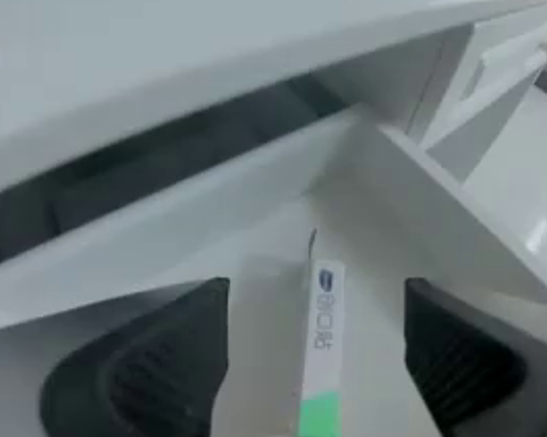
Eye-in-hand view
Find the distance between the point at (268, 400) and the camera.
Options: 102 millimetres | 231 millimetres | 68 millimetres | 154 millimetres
231 millimetres
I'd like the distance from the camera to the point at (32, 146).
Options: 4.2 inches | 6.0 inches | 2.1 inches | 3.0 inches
3.0 inches
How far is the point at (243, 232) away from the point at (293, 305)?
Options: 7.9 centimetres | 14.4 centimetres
7.9 centimetres
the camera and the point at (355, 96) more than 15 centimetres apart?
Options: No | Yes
Yes
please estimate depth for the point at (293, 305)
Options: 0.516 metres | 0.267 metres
0.267 metres
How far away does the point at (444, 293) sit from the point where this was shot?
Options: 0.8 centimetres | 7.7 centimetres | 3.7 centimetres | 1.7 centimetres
7.7 centimetres
